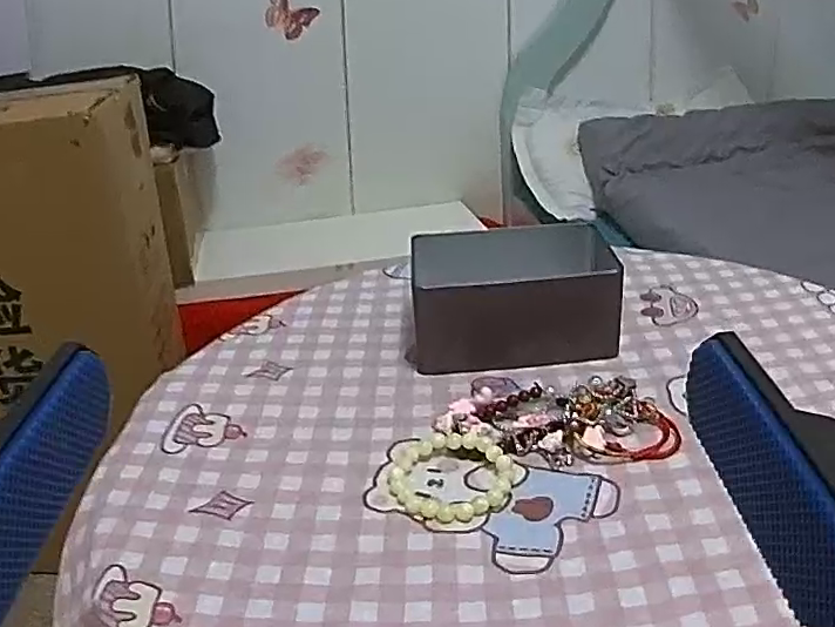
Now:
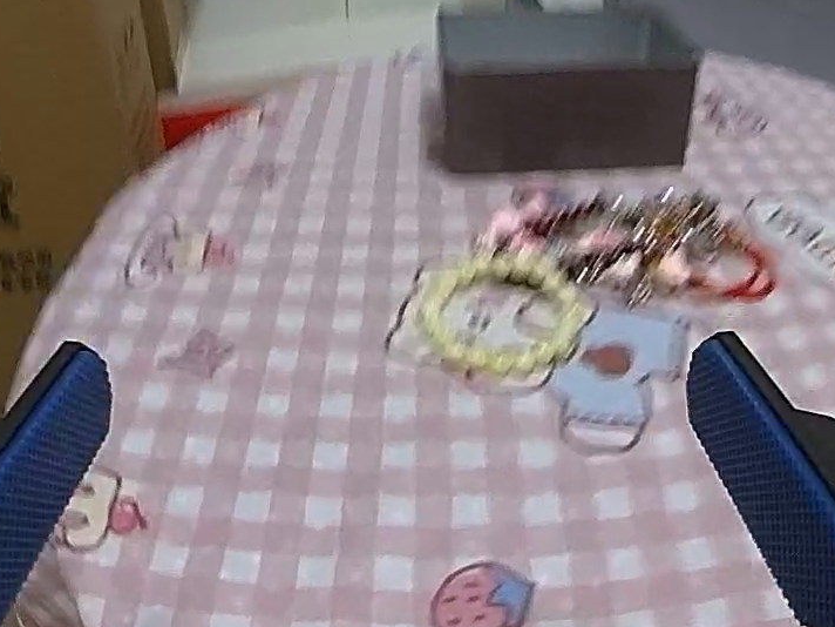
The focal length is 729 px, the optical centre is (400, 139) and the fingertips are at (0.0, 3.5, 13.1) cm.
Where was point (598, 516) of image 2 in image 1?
[515, 616]
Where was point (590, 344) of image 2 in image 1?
[521, 497]
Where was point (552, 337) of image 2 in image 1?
[489, 493]
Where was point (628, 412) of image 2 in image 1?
[544, 545]
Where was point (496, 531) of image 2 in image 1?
[437, 626]
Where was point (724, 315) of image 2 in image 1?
[633, 472]
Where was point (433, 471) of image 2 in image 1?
[393, 586]
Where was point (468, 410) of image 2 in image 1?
[422, 545]
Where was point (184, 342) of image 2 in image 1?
[209, 498]
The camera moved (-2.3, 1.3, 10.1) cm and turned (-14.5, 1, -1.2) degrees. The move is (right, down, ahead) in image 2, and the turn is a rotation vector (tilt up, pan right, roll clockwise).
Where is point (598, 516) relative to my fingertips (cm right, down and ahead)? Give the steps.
Same point in image 1: (515, 616)
Lens distortion: too large to triangulate
Depth ≈ 20.7 cm
Right of the camera ≈ 6.4 cm
Down from the camera ≈ 12.2 cm
From the fingertips = (right, down, depth) - fingertips = (6.4, 12.2, 20.7) - (0.0, 3.5, 13.1) = (6.4, 8.7, 7.6) cm
Between the fingers? no
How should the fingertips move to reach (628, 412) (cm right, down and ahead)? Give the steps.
Same point in image 1: (544, 545)
Lens distortion: significant, but it mostly cancels in the depth
Corrected for the turn = (544, 545) rotated by (14.5, -1, 1.2) degrees = (512, 331)
Shift in x = 512 - 628 = -116 px
Pixels from centre = 512 - 400 = 112 px
Depth = (focal length * move right - pixels from centre * move ahead) / shift = (729 * (-2.3) - 112 * 10.1) / (-116) = (-1676.7 - 1131.2) / (-116) = -2807.9 / (-116) = 24.2 cm
Right of the camera ≈ 8.3 cm
Down from the camera ≈ 9.9 cm
From the fingertips = (right, down, depth) - fingertips = (8.3, 9.9, 24.2) - (0.0, 3.5, 13.1) = (8.3, 6.4, 11.1) cm
Between the fingers? no
